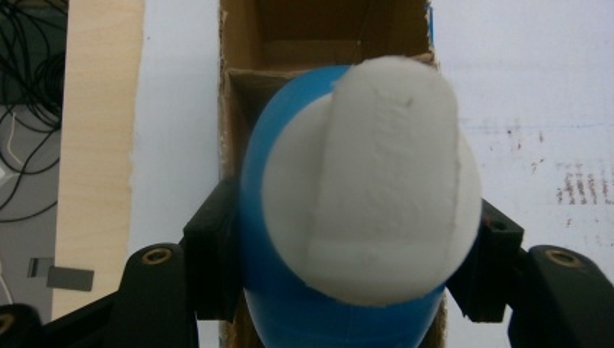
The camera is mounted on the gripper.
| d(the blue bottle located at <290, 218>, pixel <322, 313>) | 2.7 centimeters |
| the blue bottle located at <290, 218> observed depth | 6.7 centimeters |
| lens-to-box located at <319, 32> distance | 29.5 centimeters |
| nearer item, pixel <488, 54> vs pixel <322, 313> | pixel <322, 313> |
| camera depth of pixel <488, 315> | 8.1 centimeters |
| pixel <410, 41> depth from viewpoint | 16.9 centimeters |
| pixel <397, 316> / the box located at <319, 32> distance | 27.5 centimeters |
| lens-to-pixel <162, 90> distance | 31.4 centimeters |
